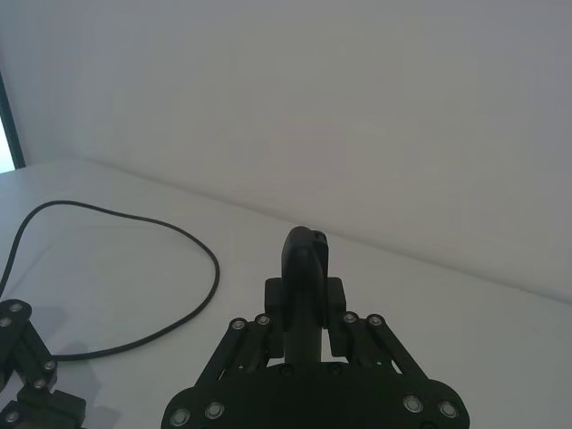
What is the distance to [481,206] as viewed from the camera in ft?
1.15

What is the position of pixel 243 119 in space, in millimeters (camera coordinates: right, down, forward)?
(-51, -113, 424)

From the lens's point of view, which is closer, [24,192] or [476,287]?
[476,287]

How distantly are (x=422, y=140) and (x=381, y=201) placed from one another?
0.08 metres

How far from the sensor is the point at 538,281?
353 millimetres

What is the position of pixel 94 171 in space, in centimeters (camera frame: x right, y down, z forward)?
(-28.9, -6.4, 53.6)

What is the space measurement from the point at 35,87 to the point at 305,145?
485 mm

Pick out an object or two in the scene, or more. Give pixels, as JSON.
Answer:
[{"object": "cable", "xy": [184, 231]}]

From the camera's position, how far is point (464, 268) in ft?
1.26

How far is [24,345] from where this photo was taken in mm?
197

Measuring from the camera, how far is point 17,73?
1.920 ft

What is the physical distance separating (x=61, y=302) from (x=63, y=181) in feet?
0.88

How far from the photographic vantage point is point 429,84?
1.046 feet

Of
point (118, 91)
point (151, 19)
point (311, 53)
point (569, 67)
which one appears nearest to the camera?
point (569, 67)

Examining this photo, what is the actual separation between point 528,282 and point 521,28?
0.777 ft

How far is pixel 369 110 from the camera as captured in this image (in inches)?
13.91

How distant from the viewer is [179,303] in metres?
0.30

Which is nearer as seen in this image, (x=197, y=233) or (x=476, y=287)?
(x=476, y=287)
